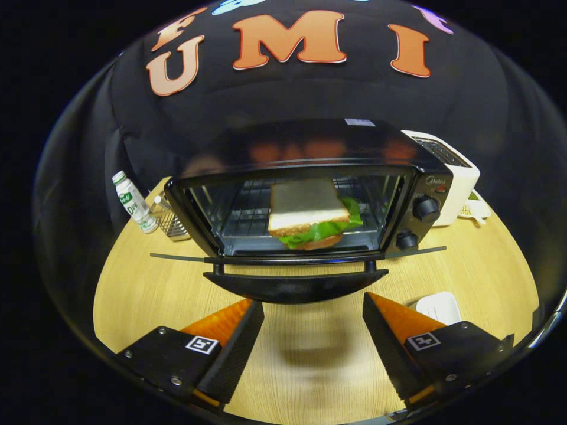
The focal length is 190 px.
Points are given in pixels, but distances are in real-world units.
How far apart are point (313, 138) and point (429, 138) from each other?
333 mm

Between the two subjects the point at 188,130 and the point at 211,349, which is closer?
the point at 211,349

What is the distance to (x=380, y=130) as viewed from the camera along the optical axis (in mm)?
239

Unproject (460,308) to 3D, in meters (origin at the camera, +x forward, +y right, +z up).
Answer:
(0.169, 0.277, -0.177)

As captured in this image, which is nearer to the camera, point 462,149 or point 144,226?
point 144,226

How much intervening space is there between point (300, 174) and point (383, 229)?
0.497ft

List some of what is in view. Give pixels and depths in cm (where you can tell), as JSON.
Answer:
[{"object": "worktop", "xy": [150, 295]}, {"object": "white toaster", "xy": [455, 170]}, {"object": "small bottle", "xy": [134, 202]}, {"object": "toaster oven", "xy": [316, 195], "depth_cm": 25.5}, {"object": "wire basket", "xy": [172, 221]}]

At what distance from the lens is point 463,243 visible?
10.50 inches

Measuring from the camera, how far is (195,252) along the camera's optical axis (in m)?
0.350

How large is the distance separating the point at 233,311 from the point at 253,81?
0.669 m

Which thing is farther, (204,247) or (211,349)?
(204,247)

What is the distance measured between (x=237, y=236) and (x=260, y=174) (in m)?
0.142

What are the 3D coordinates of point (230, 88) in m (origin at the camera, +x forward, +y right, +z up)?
(0.501, -0.196, 0.472)

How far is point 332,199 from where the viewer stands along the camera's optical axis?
0.243 metres

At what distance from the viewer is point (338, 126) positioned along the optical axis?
0.259m

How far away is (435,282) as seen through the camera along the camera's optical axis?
0.736ft

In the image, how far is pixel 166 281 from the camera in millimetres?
298

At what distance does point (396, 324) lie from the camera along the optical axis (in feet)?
0.263
